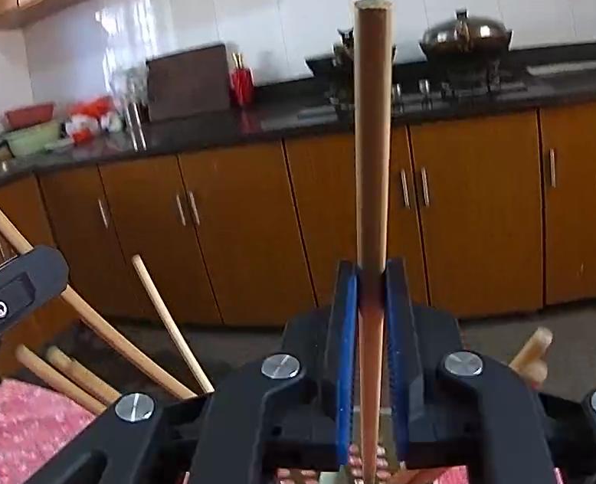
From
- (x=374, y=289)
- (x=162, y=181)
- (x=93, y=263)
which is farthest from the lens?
(x=93, y=263)

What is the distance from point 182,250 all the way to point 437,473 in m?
1.542

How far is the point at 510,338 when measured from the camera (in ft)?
4.553

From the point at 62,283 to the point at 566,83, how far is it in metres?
1.469

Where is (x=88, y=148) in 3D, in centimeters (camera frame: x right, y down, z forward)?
(-87.9, -34.6, 180.6)

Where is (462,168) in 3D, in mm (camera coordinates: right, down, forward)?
(462, -203, 1269)

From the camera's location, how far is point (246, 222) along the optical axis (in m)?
1.535

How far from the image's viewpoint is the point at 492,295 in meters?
1.414

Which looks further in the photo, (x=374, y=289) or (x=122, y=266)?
(x=122, y=266)

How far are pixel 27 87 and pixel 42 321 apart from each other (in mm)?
1361

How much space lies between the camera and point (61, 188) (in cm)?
174.2

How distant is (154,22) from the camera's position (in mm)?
1944

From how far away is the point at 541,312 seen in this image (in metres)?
1.438

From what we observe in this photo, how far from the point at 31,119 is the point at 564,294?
2423 mm

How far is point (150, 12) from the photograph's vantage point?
6.336ft

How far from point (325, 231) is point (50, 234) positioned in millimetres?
1218

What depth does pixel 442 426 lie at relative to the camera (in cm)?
6.8

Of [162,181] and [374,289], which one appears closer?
[374,289]

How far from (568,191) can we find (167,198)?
50.59 inches

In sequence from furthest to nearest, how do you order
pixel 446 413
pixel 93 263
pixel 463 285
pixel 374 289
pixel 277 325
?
pixel 93 263
pixel 277 325
pixel 463 285
pixel 374 289
pixel 446 413

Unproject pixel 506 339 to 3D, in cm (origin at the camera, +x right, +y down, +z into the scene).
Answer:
(64.9, 33.4, 139.4)

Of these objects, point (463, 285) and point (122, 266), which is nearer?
point (463, 285)

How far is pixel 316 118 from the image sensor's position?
4.618ft
